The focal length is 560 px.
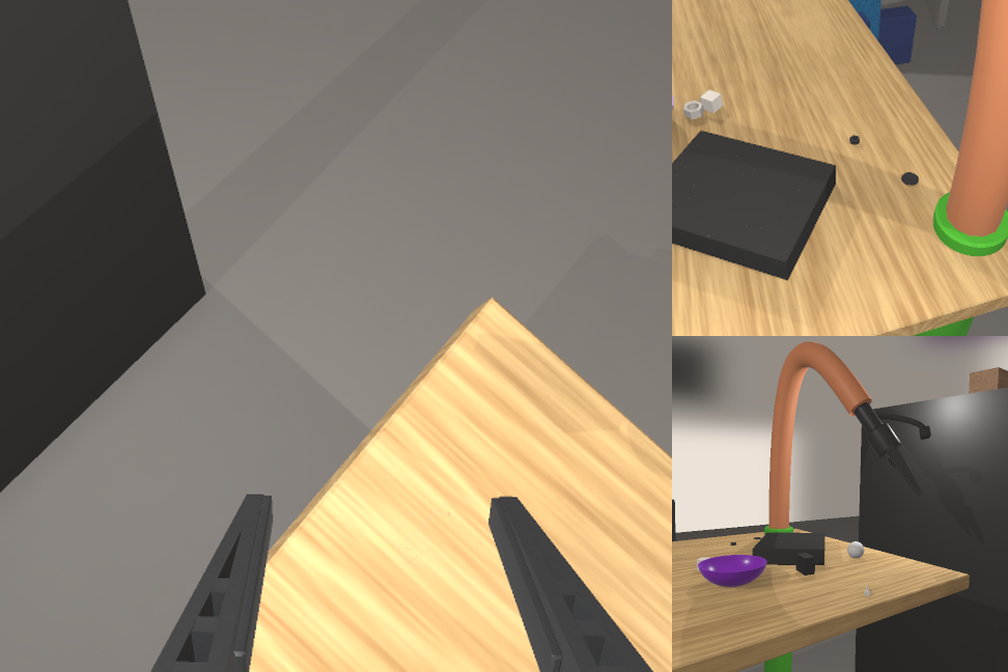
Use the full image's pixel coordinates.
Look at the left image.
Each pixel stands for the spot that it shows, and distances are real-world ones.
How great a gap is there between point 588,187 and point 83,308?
3.401 ft

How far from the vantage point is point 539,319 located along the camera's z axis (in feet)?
3.678

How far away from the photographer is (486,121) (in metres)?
1.202

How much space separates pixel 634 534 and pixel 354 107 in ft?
3.437

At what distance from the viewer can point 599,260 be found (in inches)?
46.06

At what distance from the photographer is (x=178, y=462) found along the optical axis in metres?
0.964

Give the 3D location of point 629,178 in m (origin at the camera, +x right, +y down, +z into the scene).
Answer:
(0.636, -0.342, 1.225)

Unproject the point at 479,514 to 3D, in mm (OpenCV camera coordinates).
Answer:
(72, 90, 285)

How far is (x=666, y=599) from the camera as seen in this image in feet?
0.952

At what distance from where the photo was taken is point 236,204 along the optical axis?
107.9 cm

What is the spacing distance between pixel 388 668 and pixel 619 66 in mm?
1422

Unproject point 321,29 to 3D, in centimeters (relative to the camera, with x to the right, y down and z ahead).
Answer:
(-3.1, -64.6, 119.1)

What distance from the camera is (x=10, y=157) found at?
1.287 feet

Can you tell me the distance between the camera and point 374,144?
1.151m

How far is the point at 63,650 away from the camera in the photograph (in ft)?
2.885
